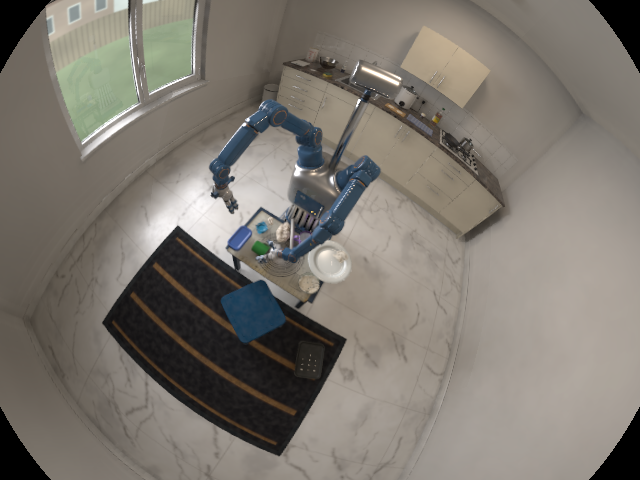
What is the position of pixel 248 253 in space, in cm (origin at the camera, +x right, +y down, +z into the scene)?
(-45.0, 8.5, 131.6)

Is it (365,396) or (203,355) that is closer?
(203,355)

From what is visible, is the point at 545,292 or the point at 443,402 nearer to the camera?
the point at 545,292

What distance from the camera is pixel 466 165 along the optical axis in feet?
6.328

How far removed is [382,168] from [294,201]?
5.481 ft

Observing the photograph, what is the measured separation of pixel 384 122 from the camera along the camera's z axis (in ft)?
6.752

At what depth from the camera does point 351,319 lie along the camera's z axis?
1738 mm

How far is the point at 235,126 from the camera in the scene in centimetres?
245.3

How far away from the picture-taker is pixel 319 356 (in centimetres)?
151.4

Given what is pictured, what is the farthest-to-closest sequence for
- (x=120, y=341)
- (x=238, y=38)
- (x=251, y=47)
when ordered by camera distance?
(x=251, y=47) → (x=238, y=38) → (x=120, y=341)

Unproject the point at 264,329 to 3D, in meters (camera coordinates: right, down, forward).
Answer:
(-0.343, 0.552, 1.235)

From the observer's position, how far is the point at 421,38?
4.328ft

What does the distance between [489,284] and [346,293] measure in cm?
163.5

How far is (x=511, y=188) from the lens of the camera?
6.894ft

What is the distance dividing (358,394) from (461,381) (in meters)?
1.021

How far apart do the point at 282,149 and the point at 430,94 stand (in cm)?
196.5

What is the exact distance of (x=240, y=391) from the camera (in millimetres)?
1224

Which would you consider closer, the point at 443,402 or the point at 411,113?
the point at 443,402

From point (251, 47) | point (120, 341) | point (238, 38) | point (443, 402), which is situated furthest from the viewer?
point (251, 47)

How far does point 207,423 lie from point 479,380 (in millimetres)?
2220

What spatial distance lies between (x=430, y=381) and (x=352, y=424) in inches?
35.09

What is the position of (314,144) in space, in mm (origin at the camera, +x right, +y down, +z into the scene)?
(-28, -487, 1036)

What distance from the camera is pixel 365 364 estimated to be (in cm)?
157.7
